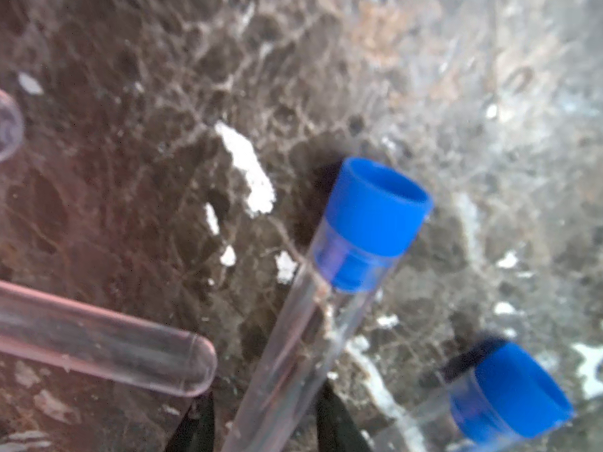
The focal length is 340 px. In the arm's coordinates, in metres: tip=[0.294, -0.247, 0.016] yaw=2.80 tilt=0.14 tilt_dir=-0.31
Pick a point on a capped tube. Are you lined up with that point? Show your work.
Capped tube: at (289, 342)
Spot straight below the gripper: (261, 408)
Gap right in the image: about 0.007 m
Gap up in the image: about 0.025 m
Image right, in the arm's axes = (cos(yaw), sin(yaw)) = (cos(2.80), sin(2.80)) = (-0.942, 0.335)
Image up, in the arm's axes = (-sin(yaw), cos(yaw)) = (-0.335, -0.942)
Move = gap right * image right + gap up * image up = 0.007 * (-0.942, 0.335) + 0.025 * (-0.335, -0.942) = (-0.015, -0.021) m
Goal = tip + move = (0.294, -0.247) + (-0.015, -0.021) = (0.279, -0.268) m
Length of the move = sqrt((-0.015)^2 + (-0.021)^2) = 0.026 m
Lined up (within 0.02 m)? 0.026 >= 0.02, so no
